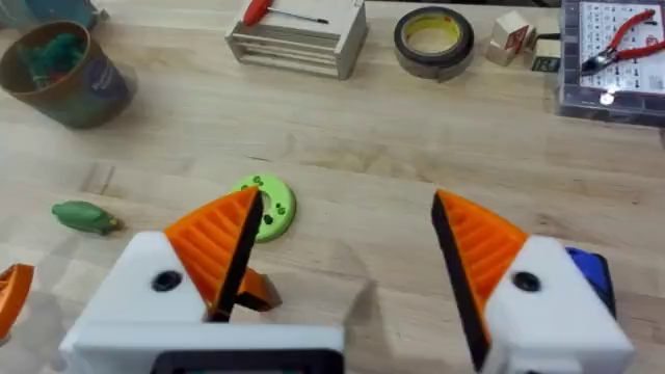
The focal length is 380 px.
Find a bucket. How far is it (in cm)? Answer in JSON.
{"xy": [86, 98], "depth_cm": 54.0}
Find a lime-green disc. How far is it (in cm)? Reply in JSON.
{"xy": [277, 196], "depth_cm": 46.9}
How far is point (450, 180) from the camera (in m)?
0.467
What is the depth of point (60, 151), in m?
0.578
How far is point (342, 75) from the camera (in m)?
0.552
